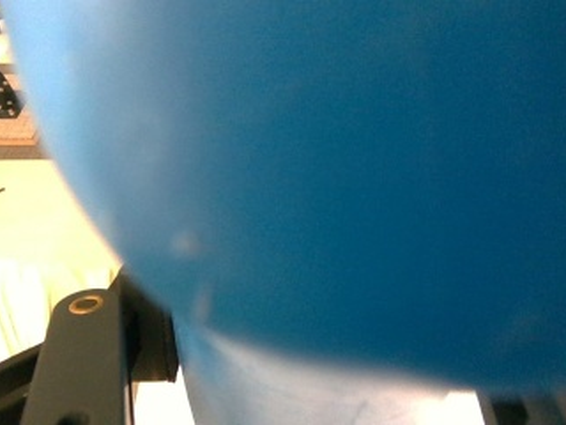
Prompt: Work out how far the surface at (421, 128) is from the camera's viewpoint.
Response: 1.8in

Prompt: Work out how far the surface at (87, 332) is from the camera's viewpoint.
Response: 2.5in

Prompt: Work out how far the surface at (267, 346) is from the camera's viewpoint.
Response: 2.7in

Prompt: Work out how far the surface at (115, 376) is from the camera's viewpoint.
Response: 2.2in

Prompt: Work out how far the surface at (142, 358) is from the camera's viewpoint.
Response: 3.1in

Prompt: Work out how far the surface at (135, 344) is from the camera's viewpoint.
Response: 3.0in

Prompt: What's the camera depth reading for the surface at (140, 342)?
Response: 3.0in

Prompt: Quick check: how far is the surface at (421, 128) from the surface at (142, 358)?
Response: 2.7in

